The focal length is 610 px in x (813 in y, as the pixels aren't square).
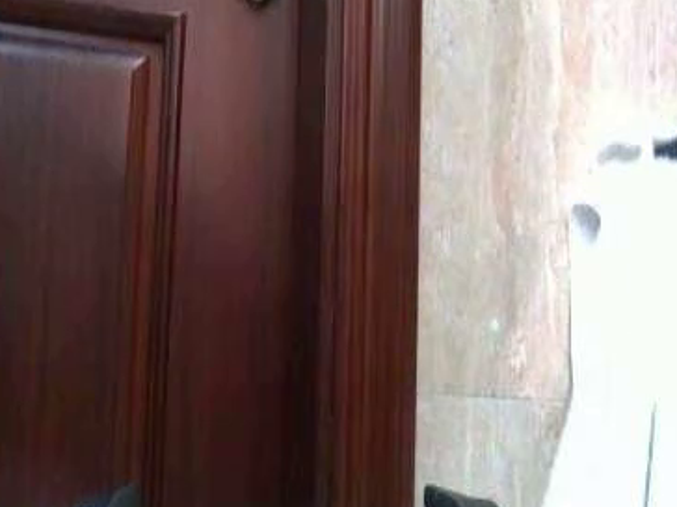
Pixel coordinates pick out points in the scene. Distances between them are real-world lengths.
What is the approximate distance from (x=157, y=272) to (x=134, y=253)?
0.024m

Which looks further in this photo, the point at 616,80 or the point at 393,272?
the point at 616,80

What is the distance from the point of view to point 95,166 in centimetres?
53.4

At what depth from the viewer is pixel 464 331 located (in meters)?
0.516

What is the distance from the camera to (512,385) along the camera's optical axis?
1.717 ft

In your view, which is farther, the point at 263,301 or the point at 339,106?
the point at 263,301

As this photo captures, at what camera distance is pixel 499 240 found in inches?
21.10

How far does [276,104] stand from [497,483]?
0.324 m

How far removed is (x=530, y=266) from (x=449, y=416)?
123 mm

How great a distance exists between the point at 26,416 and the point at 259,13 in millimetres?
358

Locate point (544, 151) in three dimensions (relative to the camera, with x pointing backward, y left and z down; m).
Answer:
(-0.559, -0.176, -0.066)

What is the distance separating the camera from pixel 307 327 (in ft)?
1.698

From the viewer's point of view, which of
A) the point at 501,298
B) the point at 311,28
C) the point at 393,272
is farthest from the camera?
the point at 311,28

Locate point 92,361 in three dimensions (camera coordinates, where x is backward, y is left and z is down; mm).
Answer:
(-515, 219, 72)

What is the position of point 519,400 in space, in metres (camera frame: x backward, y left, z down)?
(-0.524, -0.149, 0.092)

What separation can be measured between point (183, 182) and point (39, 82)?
146 mm

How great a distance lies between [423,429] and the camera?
0.494m

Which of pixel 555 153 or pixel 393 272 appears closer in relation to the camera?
pixel 393 272

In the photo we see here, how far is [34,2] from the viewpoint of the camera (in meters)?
0.531

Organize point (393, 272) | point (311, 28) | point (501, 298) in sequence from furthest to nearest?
point (311, 28) → point (501, 298) → point (393, 272)

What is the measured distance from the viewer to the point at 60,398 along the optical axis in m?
0.503

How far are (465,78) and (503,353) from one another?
0.178 meters

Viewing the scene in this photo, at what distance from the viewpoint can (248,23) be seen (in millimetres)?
593
